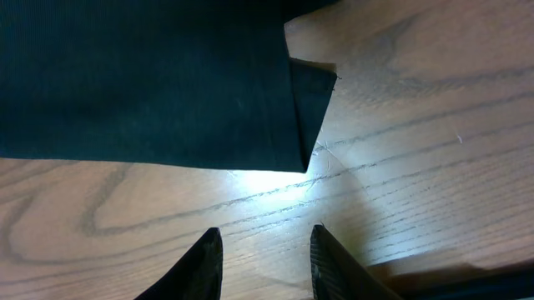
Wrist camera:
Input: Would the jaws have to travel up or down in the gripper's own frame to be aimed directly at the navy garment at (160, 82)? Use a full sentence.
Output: In the tool frame, the vertical direction toward the navy garment at (160, 82) is up.
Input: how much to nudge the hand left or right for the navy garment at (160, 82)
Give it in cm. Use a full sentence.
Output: To be in line with the navy garment at (160, 82), the fingertips should slide 6 centimetres left.
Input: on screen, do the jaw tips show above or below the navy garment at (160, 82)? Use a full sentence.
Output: In the photo, the jaw tips are below the navy garment at (160, 82).
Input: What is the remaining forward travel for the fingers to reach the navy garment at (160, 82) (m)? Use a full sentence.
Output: Along the gripper's pointing direction, the navy garment at (160, 82) lies ahead of the fingertips by 0.08 metres.
